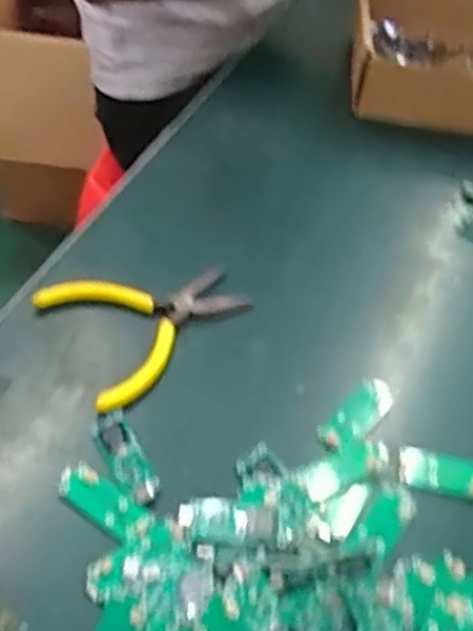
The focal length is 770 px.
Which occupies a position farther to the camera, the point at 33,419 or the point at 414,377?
the point at 414,377

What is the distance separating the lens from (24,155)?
1223 mm

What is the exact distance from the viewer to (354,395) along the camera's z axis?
0.44 m

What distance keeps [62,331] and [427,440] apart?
216 millimetres

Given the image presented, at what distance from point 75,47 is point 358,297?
0.80 m

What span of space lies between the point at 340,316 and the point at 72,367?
0.563 feet

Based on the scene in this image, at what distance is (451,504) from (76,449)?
0.645 feet

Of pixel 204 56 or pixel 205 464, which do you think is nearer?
pixel 205 464

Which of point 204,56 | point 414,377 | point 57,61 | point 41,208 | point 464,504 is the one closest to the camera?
point 464,504

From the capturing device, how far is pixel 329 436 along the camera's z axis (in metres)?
0.42

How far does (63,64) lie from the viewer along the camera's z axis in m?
1.15

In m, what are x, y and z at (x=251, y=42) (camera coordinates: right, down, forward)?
(0.015, -0.275, 0.773)

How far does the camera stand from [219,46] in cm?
78.1

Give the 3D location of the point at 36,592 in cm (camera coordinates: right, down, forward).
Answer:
(-9.3, 12.8, 35.8)

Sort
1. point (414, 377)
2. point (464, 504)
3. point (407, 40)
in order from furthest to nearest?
point (407, 40), point (414, 377), point (464, 504)

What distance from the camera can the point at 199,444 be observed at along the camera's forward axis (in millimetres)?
460

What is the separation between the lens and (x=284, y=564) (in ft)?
1.17

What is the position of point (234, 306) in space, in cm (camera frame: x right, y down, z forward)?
(-0.1, -0.6, 47.7)

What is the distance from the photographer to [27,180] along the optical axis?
1.50 metres

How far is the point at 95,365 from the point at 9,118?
34.92 inches

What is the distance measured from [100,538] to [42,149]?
3.106ft

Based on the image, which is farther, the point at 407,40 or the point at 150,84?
the point at 150,84

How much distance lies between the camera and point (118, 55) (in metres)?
0.80
